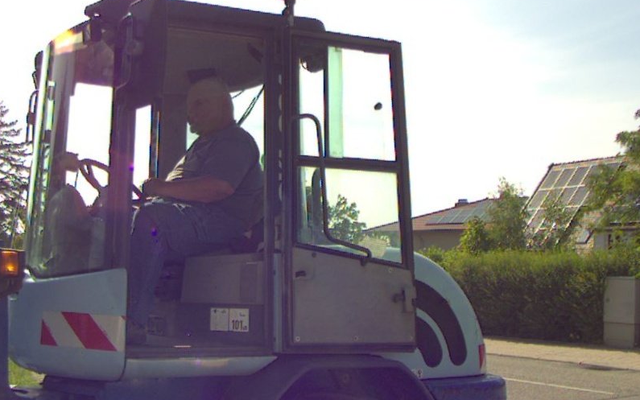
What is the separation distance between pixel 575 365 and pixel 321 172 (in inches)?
492

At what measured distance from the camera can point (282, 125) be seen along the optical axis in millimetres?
3688

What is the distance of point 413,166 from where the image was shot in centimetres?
378

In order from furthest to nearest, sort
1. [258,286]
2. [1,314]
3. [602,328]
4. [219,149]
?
[602,328] → [219,149] → [258,286] → [1,314]

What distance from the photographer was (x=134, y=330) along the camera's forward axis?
3.31 meters

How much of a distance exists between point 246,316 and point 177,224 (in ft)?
1.70

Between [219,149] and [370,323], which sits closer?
[370,323]

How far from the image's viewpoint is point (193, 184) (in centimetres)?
378

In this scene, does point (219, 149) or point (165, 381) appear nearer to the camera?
point (165, 381)

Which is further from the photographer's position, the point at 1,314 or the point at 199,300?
the point at 199,300

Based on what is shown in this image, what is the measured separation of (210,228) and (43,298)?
84cm

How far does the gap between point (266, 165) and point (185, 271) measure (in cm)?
62

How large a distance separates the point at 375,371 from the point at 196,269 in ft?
3.32

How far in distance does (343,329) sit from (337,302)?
12 cm

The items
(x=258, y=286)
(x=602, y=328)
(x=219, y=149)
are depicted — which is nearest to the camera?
(x=258, y=286)

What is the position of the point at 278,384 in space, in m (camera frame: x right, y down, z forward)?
(-0.18, 0.77, 3.43)

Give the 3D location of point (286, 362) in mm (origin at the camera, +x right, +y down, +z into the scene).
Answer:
(-146, 686, 3482)

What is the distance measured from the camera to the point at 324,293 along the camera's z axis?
3472 millimetres

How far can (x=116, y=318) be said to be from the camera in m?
3.24

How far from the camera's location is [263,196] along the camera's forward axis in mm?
3942

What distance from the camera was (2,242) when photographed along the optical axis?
324cm

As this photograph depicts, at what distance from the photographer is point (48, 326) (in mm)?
3401

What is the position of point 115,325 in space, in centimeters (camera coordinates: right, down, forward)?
(-86, 50, 323)
